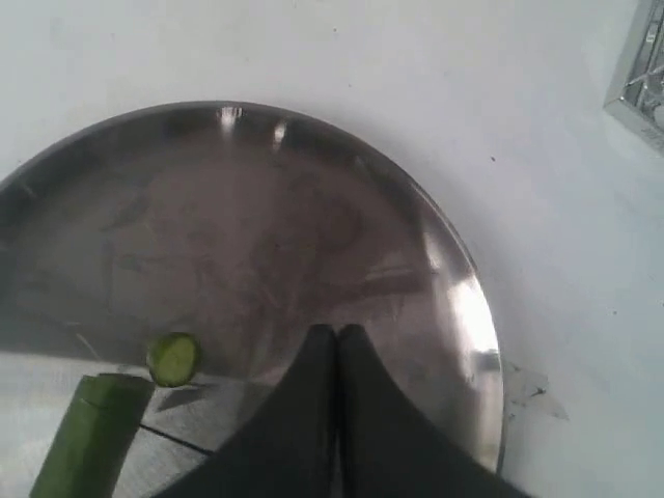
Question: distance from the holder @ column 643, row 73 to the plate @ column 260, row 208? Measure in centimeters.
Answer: 28.9 cm.

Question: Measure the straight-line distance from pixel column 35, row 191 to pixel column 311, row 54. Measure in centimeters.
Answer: 16.1 cm.

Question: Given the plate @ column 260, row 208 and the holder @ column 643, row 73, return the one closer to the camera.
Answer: The plate.

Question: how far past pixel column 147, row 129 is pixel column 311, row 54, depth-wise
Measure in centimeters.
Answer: 5.7 cm.

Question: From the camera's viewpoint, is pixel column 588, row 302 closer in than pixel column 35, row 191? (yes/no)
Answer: No.

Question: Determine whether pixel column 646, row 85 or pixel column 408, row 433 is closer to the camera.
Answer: Pixel column 408, row 433.

